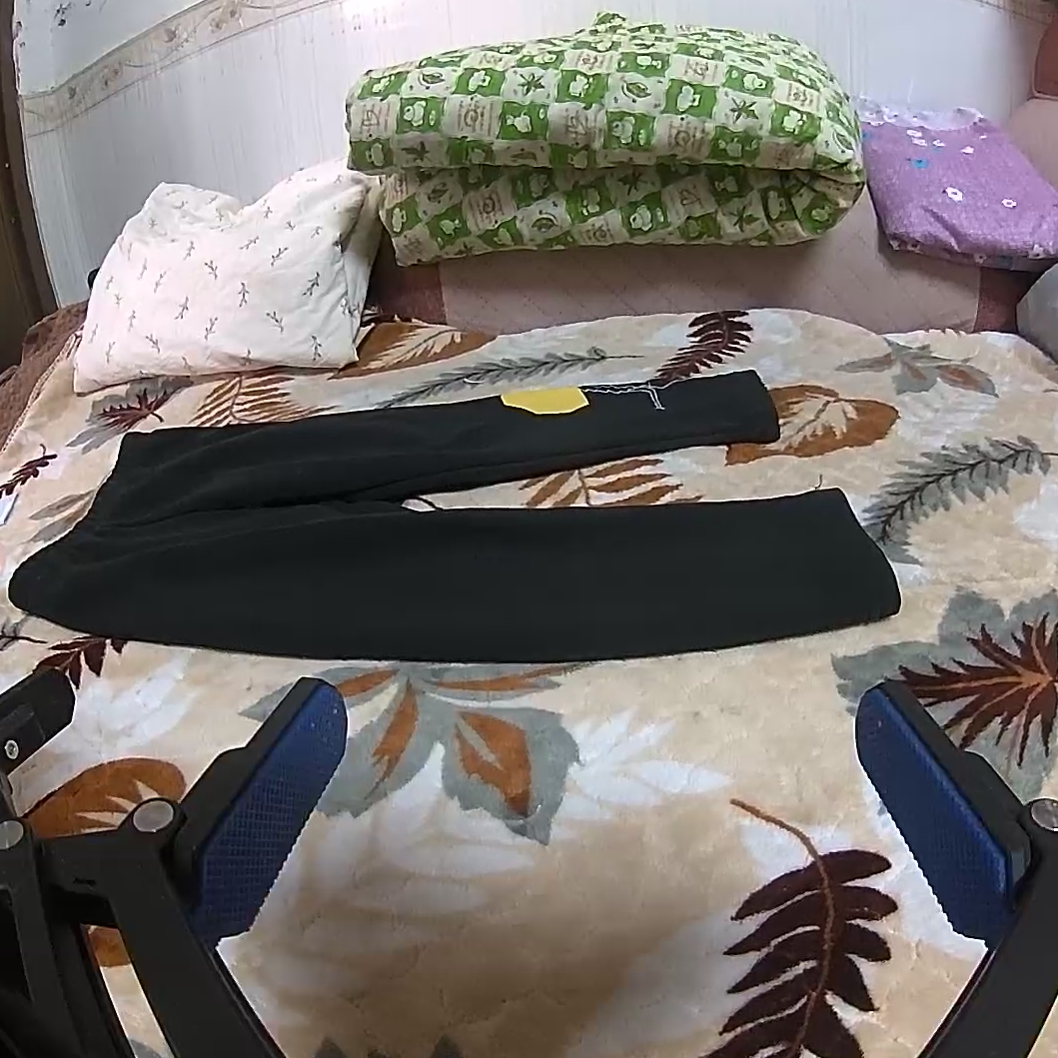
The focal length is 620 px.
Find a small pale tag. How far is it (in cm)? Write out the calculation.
Location: (539, 400)
Edge pixels: (507, 405), (587, 399)
Apparent size = sqrt((587 - 507)^2 + (405 - 399)^2) = 80 px
Physical size: about 6.2 cm
Depth = focal length * physical size / apparent size = 620 * 6.2 / 80 = 48.0 cm
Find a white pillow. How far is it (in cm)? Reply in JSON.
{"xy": [207, 282], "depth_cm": 51.2}
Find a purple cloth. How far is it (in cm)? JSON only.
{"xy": [961, 196], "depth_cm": 53.3}
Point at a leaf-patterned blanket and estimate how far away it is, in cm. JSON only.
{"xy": [639, 886], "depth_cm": 18.3}
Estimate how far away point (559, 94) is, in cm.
43.4
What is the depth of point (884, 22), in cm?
63.4
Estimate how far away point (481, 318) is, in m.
0.639
